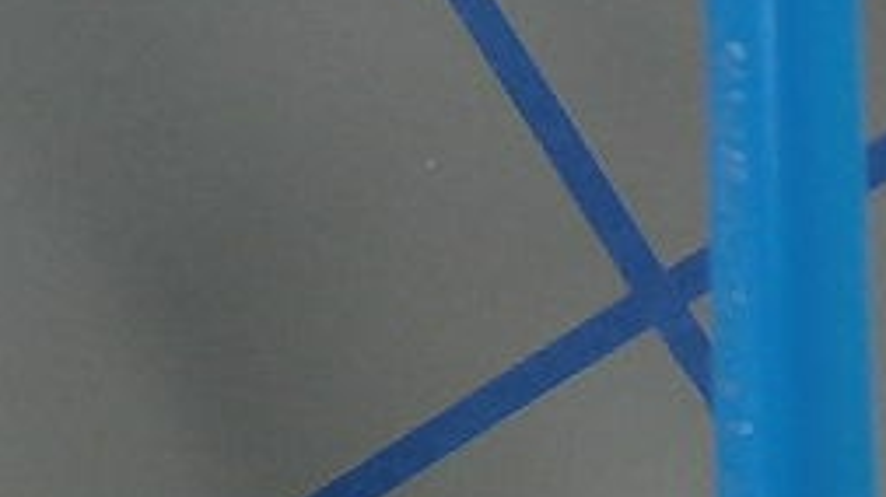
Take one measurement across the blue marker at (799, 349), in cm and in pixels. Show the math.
True size: about 1.4 cm
Edge pixels: (717, 352), (868, 348)
Size in pixels = sqrt((868 - 717)^2 + (352 - 348)^2) = 151 px
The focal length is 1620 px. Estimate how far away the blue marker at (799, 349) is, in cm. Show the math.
Distance = focal length * true size / size in pixels = 1620 * 1.4 / 151 = 15.0 cm
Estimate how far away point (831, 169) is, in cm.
14.5
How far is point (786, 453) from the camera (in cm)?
14.3
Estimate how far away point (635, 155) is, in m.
0.397
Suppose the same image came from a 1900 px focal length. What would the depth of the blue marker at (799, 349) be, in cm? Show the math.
Distance = focal length * true size / size in pixels = 1900 * 1.4 / 151 = 17.6 cm
